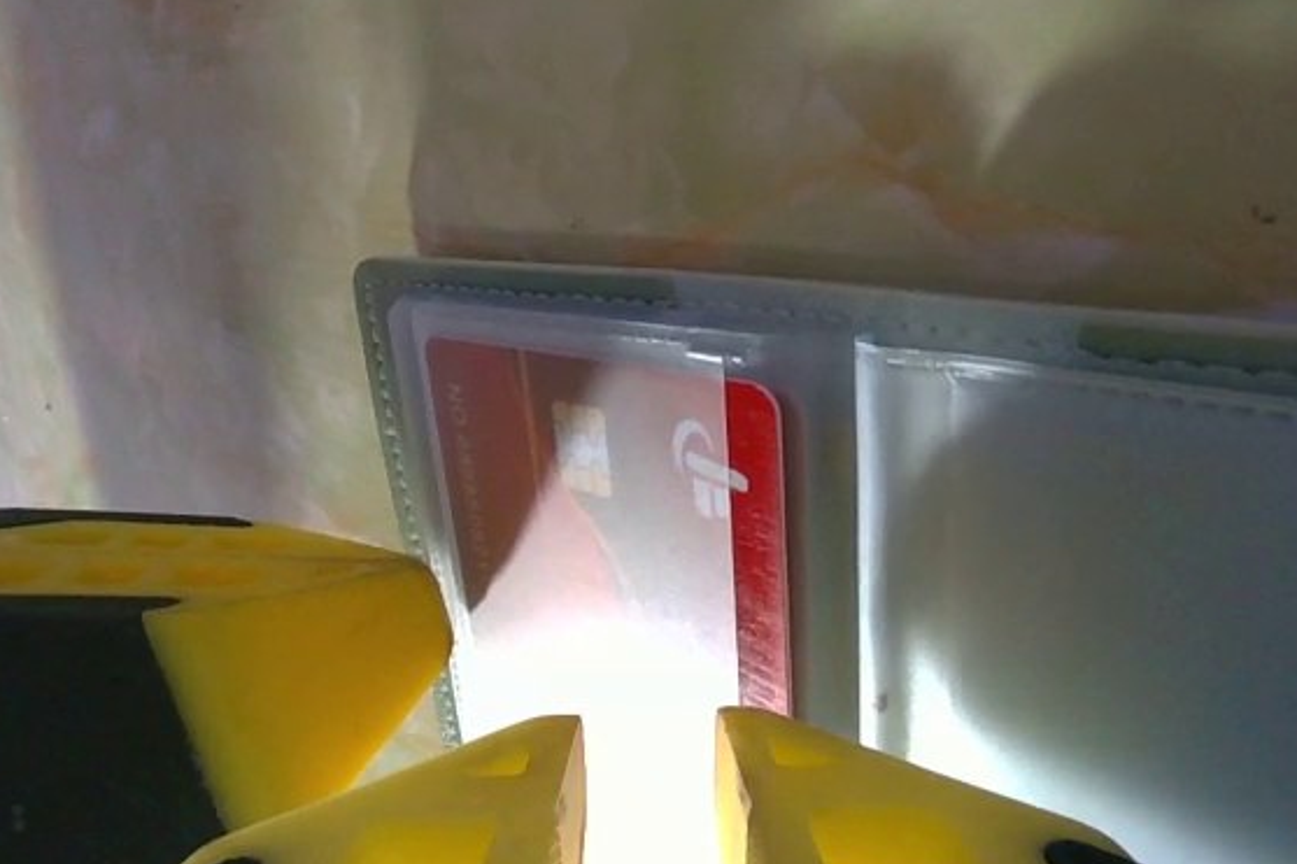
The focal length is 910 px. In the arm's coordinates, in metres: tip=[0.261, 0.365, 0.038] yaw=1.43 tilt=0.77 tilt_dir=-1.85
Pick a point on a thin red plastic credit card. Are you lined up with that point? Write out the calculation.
Thin red plastic credit card: pixel (580, 469)
Where the gripper would land if it went straight down: (724, 699)
Offset right in the picture ≈ -0.020 m
Offset up in the picture ≈ 0.022 m
Picture right, in the arm's axes = (cos(yaw), sin(yaw)) = (cos(1.43), sin(1.43)) = (0.140, 0.990)
Picture up, in the arm's axes = (-sin(yaw), cos(yaw)) = (-0.990, 0.140)
Move = offset right * picture right + offset up * picture up = -0.020 * (0.140, 0.990) + 0.022 * (-0.990, 0.140) = (-0.025, -0.017) m
New position = tip + move = (0.261, 0.365) + (-0.025, -0.017) = (0.236, 0.348) m
Distance to move = sqrt((-0.025)^2 + (-0.017)^2) = 0.030 m
Lined up (within 0.02 m)? 0.030 >= 0.02, so no
